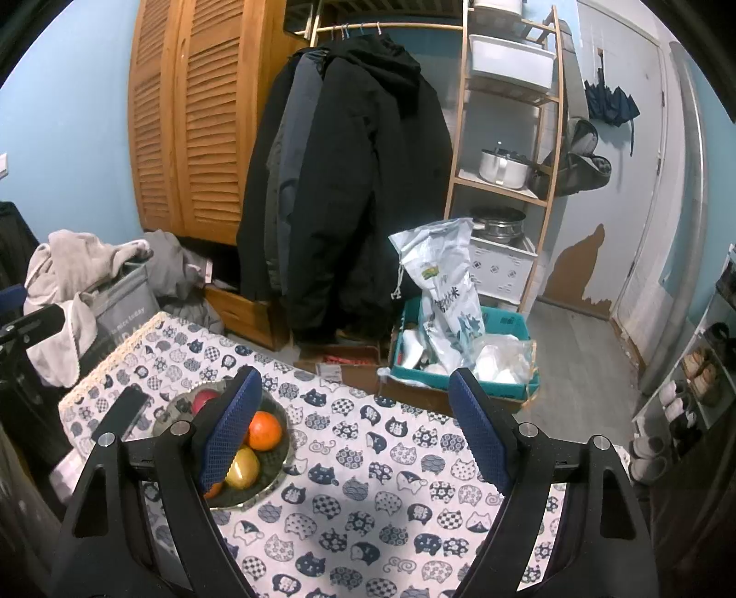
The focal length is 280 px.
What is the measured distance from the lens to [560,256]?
1322 mm

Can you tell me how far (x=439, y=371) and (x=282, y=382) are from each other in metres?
0.344

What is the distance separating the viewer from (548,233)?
90.5 cm

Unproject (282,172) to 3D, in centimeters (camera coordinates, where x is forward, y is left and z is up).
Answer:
(58.6, 16.7, 28.3)

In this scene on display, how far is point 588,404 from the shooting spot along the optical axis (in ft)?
2.753

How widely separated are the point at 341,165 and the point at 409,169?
0.162 metres

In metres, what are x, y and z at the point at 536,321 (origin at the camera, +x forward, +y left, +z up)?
(1.328, -0.991, -0.129)

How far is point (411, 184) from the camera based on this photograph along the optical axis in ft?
2.028

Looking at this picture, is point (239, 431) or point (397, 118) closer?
point (239, 431)

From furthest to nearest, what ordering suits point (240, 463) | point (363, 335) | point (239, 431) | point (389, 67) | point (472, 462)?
point (363, 335)
point (389, 67)
point (472, 462)
point (240, 463)
point (239, 431)

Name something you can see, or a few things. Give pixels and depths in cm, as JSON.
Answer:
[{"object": "bowl", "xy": [275, 468], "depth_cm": 35.0}, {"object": "pear", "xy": [243, 466], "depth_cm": 32.0}]

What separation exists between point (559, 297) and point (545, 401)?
859mm

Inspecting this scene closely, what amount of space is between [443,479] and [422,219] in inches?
22.46

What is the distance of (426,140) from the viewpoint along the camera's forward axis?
0.705 metres

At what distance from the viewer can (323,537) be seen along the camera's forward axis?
0.878 ft

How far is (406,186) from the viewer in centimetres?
60.5

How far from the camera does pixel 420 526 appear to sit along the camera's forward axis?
0.298m

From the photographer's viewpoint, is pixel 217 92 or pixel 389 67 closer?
pixel 389 67
